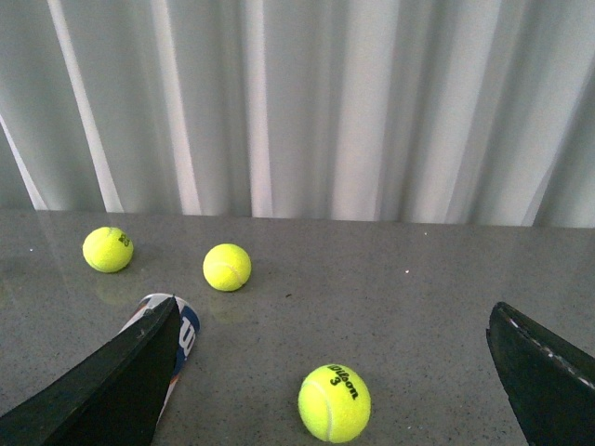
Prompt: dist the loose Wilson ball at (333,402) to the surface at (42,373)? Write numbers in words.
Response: thirty-three centimetres

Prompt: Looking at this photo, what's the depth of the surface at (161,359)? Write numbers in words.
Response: nine centimetres

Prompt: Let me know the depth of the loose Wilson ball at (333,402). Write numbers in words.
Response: thirty-three centimetres

